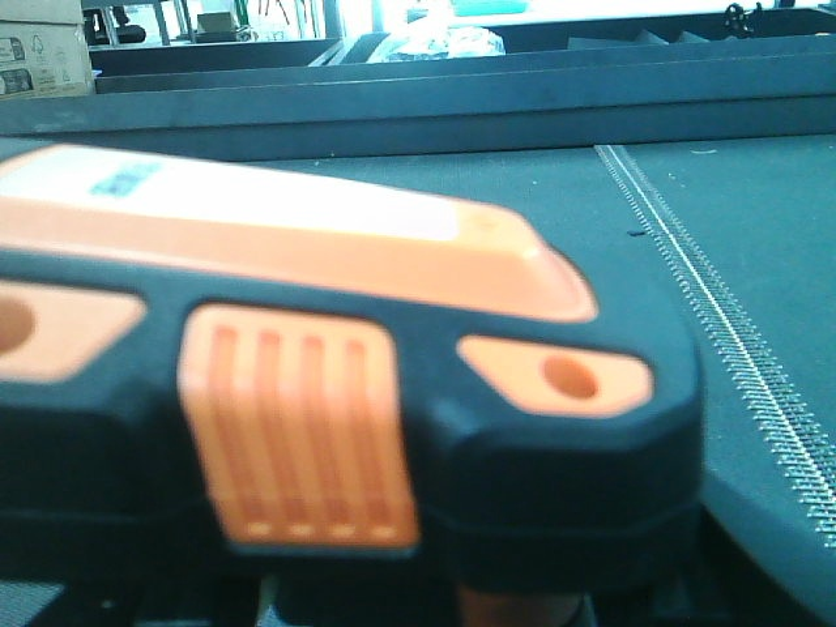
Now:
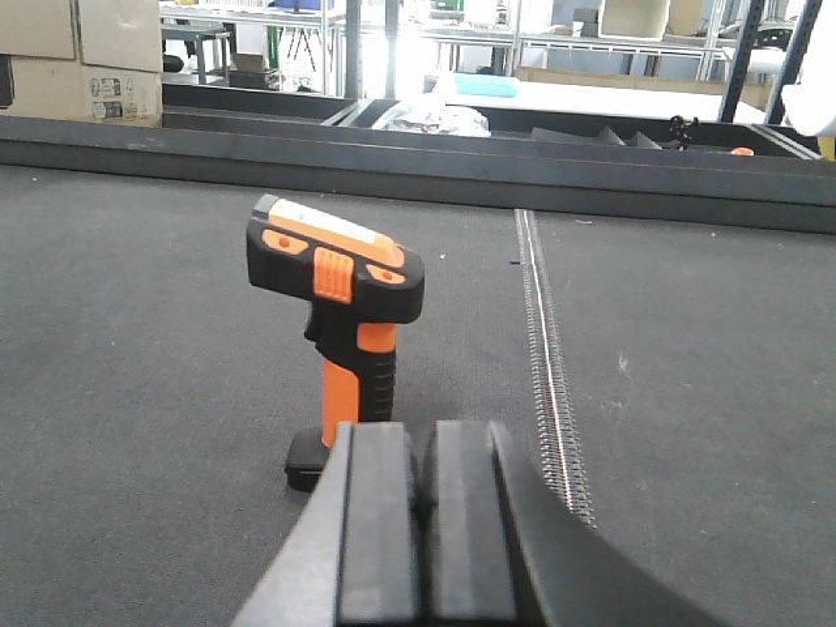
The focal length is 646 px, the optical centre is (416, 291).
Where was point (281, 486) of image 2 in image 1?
out of view
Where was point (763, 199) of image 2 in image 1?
out of view
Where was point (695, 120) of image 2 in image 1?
[758, 8]
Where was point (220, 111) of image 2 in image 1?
[180, 74]
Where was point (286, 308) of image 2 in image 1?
hidden
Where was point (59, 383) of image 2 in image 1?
out of view
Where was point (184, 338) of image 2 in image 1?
hidden
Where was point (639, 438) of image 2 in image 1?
out of view
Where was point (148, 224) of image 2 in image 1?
hidden
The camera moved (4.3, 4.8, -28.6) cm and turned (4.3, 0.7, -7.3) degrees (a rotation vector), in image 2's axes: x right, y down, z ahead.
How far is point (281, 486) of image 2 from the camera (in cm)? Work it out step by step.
Match in image 1: out of view, so can't triangulate
Depth by eye ≈ 42.4 cm
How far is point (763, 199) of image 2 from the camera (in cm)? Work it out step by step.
Match in image 1: out of view, so can't triangulate
Depth by eye ≈ 93.5 cm
